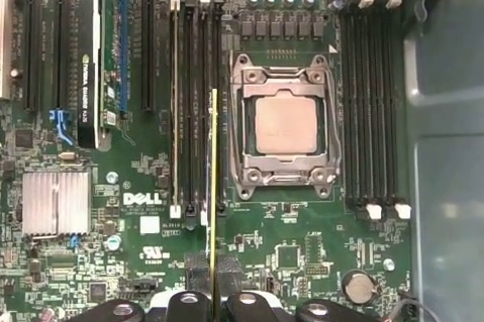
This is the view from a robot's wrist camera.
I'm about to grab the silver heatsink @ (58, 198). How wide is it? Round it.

Probably around 2 inches.

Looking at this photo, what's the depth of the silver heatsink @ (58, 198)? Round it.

It's 11 inches away.

